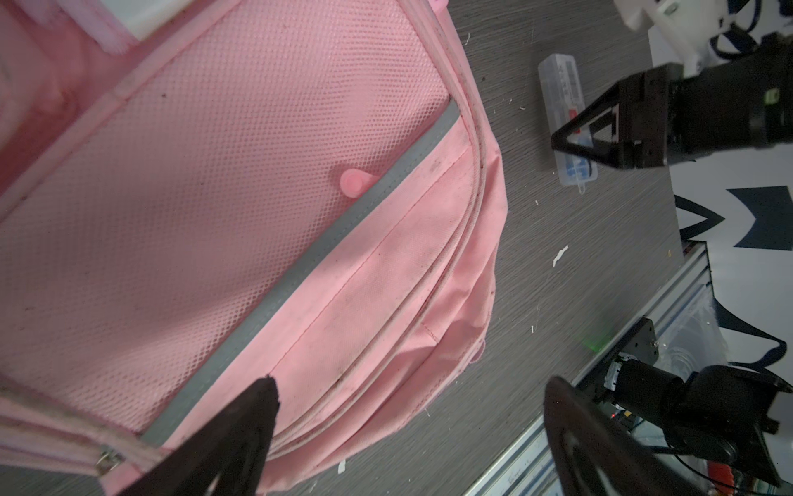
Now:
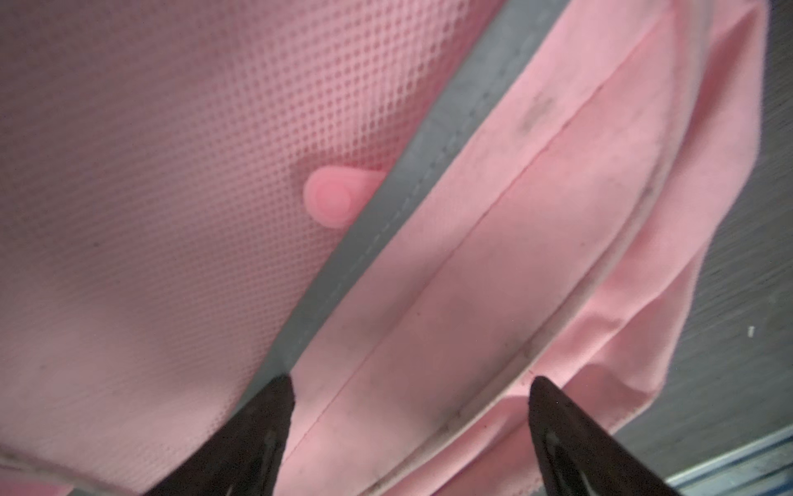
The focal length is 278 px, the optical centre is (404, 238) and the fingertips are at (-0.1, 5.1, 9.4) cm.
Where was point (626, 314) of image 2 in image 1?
[471, 286]
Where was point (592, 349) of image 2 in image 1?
[456, 309]
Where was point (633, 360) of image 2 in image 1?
[474, 311]
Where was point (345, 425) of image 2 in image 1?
[320, 339]
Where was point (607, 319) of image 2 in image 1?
[462, 290]
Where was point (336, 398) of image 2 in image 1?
[317, 318]
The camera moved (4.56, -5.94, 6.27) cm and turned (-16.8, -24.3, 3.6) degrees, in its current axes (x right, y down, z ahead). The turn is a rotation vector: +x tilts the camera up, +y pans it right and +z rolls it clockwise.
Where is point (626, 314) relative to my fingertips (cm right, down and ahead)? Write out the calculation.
Same point in image 1: (471, 286)
Lens distortion: small
With the camera's turn undone = (471, 286) rotated by (16.8, 24.3, -3.6) degrees = (621, 194)
Disparity in y = 194 - 314 = -120 px
Pixels from centre = 194 - 238 = -44 px
Depth = (focal length × move down - pixels from centre × move ahead) / disparity = (278 × (-5.94) - (-44) × 6.27) / (-120) = (-1651.32 - (-275.88)) / (-120) = -1375.44 / (-120) = 11.5 cm
Right of the camera ≈ 9.2 cm
Down from the camera ≈ 2.9 cm
Offset = (right, down, depth) - fingertips = (9.2, 2.9, 11.5) - (-0.1, 5.1, 9.4) = (9.3, -2.2, 2.1) cm
Between the fingers? no
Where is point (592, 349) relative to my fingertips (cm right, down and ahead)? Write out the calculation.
Same point in image 1: (456, 309)
Lens distortion: small
With the camera's turn undone = (456, 309) rotated by (16.8, 24.3, -3.6) degrees = (597, 222)
Disparity in y = 222 - 349 = -127 px
Pixels from centre = 222 - 238 = -16 px
Depth = (focal length × move down - pixels from centre × move ahead) / disparity = (278 × (-5.94) - (-16) × 6.27) / (-127) = (-1651.32 - (-100.32)) / (-127) = -1551 / (-127) = 12.2 cm
Right of the camera ≈ 8.2 cm
Down from the camera ≈ 4.6 cm
Offset = (right, down, depth) - fingertips = (8.2, 4.6, 12.2) - (-0.1, 5.1, 9.4) = (8.3, -0.5, 2.8) cm
Between the fingers? no
